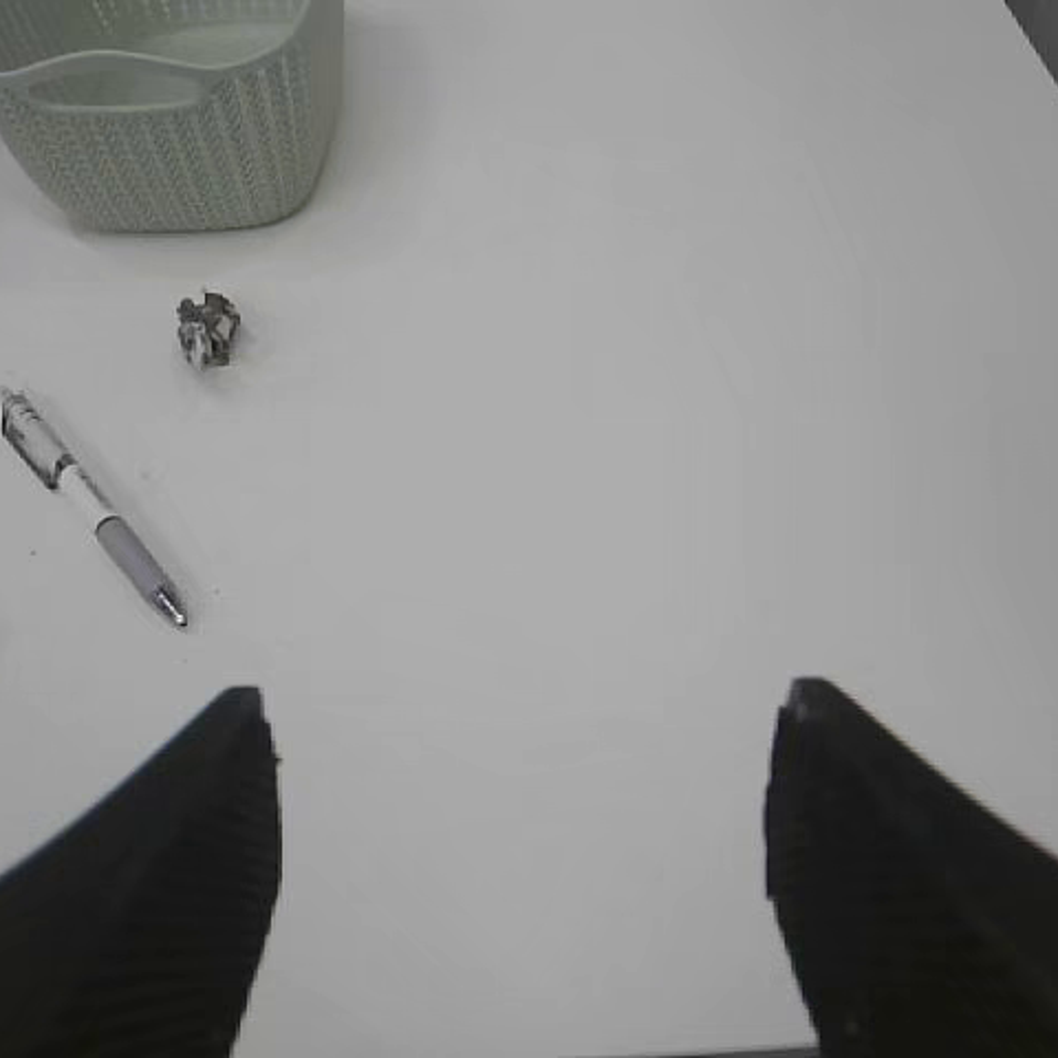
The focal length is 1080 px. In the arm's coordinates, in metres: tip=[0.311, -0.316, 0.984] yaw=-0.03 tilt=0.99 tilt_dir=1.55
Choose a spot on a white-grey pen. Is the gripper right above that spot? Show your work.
White-grey pen: pixel (29, 435)
Spot straight below the gripper: (520, 999)
Gap right in the image ≈ -0.191 m
Gap up in the image ≈ 0.212 m
Image right, in the arm's axes = (cos(yaw), sin(yaw)) = (cos(-0.03), sin(-0.03)) = (1.000, -0.030)
Image up, in the arm's axes = (-sin(yaw), cos(yaw)) = (0.030, 1.000)
Move = gap right × image right + gap up × image up = -0.191 × (1.000, -0.030) + 0.212 × (0.030, 1.000) = (-0.185, 0.218) m
Goal = tip + move = (0.311, -0.316) + (-0.185, 0.218) = (0.126, -0.098) m
Length of the move = √((-0.185)² + 0.218²) = 0.286 m
Lined up (within 0.02 m)? 0.286 ≥ 0.02, so no
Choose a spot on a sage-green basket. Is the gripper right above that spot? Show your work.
Sage-green basket: pixel (157, 115)
Spot straight below the gripper: (520, 999)
Gap right in the image ≈ -0.144 m
Gap up in the image ≈ 0.333 m
Image right, in the arm's axes = (cos(yaw), sin(yaw)) = (cos(-0.03), sin(-0.03)) = (1.000, -0.030)
Image up, in the arm's axes = (-sin(yaw), cos(yaw)) = (0.030, 1.000)
Move = gap right × image right + gap up × image up = -0.144 × (1.000, -0.030) + 0.333 × (0.030, 1.000) = (-0.134, 0.337) m
Goal = tip + move = (0.311, -0.316) + (-0.134, 0.337) = (0.177, 0.021) m
Length of the move = √((-0.134)² + 0.337²) = 0.363 m
Lined up (within 0.02 m)? 0.363 ≥ 0.02, so no
